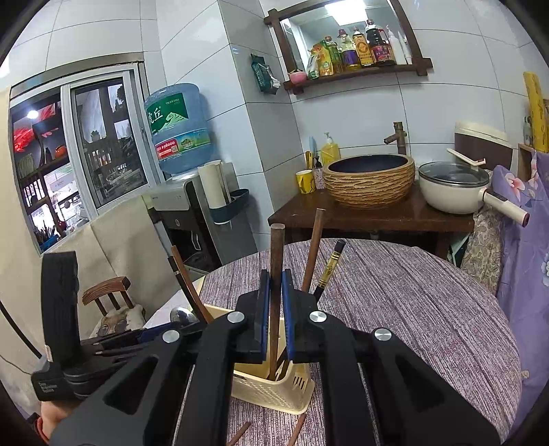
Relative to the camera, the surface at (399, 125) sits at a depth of 0.741 meters.
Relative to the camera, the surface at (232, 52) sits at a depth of 0.652 meters.
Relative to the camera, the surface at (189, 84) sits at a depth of 0.698 meters.
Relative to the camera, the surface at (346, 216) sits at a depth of 0.701 meters.
